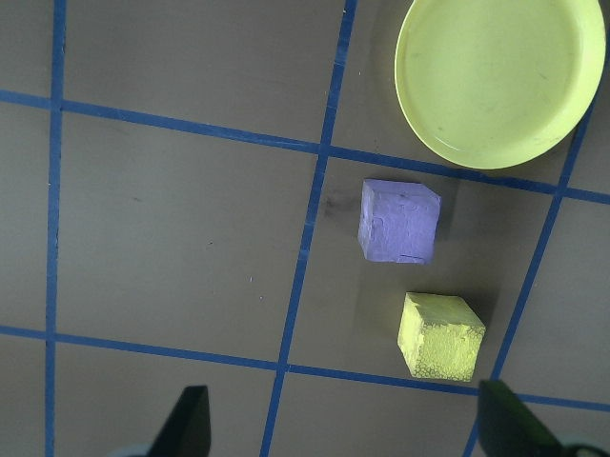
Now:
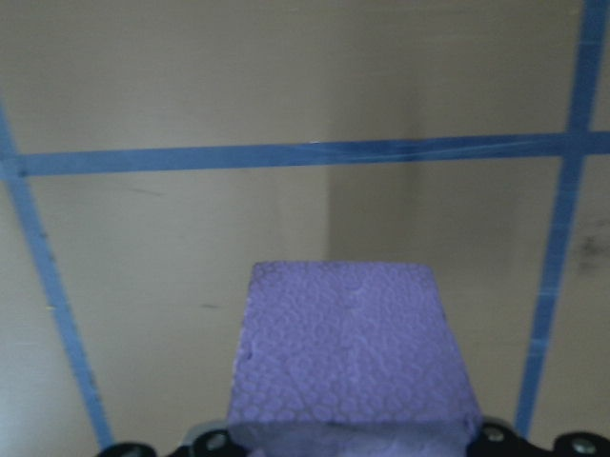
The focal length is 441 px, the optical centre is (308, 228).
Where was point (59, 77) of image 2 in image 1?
[94, 68]
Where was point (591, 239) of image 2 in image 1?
[330, 198]
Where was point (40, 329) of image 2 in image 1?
[38, 196]
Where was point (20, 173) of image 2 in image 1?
[59, 108]
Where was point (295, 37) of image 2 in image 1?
[206, 76]
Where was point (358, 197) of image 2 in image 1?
[224, 155]
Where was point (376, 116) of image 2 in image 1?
[237, 118]
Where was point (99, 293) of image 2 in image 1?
[80, 181]
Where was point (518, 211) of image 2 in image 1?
[297, 177]
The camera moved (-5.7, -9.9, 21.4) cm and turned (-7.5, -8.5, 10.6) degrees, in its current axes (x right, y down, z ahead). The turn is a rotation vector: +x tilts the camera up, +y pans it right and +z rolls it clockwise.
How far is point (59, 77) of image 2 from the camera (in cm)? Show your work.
Same point in image 1: (94, 68)
Lens distortion: small
Without the rotation = (94, 68) rotated by (7.5, 8.5, -10.6) degrees = (131, 49)
Parallax in x = 131 - 59 = 72 px
Pixels from centre = 131 - 308 = -177 px
Depth = (focal length · move right - pixels from centre · move ahead) / parallax = (441 · (-5.7) - (-177) · 21.4) / 72 = (-2513.7 - (-3787.8)) / 72 = 1274.1 / 72 = 17.7 cm
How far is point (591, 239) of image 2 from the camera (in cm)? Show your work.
Same point in image 1: (330, 198)
Lens distortion: small
Without the rotation = (330, 198) rotated by (7.5, 8.5, -10.6) degrees = (386, 128)
Parallax in x = 386 - 591 = -205 px
Pixels from centre = 386 - 308 = 78 px
Depth = (focal length · move right - pixels from centre · move ahead) / parallax = (441 · (-5.7) - 78 · 21.4) / (-205) = (-2513.7 - 1669.2) / (-205) = -4182.9 / (-205) = 20.4 cm
